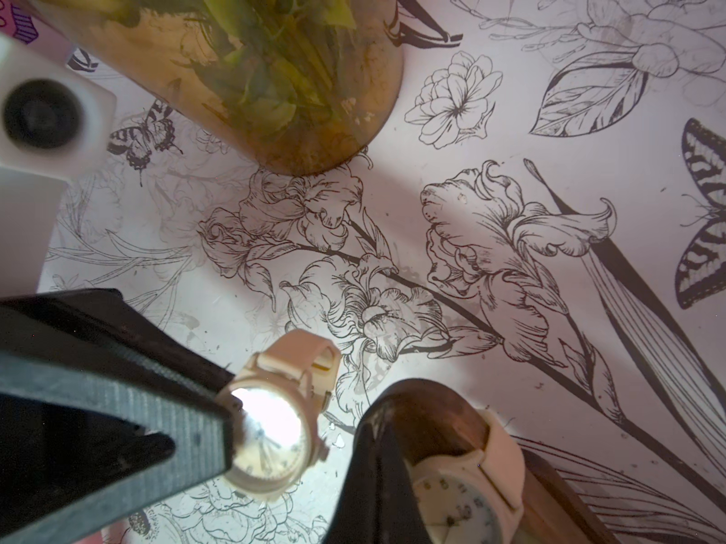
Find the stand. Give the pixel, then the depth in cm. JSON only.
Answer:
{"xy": [433, 418], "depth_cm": 10.0}

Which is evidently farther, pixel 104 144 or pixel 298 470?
pixel 104 144

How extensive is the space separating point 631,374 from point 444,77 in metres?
0.199

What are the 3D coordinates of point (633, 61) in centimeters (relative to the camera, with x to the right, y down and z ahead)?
(16.0, -11.6, 17.3)

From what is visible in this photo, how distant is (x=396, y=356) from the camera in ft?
0.628

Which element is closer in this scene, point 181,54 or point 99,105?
point 99,105

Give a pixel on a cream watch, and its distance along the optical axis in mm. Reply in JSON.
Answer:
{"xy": [272, 437], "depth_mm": 87}

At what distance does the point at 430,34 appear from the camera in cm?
21.0

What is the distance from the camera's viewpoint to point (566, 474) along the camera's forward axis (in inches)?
6.30

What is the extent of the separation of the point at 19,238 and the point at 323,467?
17.8 cm

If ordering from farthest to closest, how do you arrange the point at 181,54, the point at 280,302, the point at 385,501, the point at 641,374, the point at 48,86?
the point at 280,302 → the point at 641,374 → the point at 181,54 → the point at 48,86 → the point at 385,501

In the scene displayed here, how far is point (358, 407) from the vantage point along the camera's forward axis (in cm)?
19.4

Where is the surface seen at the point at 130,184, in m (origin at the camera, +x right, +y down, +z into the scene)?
(-0.199, -0.070, 0.270)

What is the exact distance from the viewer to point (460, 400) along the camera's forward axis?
0.107 meters

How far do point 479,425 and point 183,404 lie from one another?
0.089m

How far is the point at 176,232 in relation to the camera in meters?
0.250

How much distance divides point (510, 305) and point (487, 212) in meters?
0.054

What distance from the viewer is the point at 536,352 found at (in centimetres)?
17.0

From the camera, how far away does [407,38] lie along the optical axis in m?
0.214
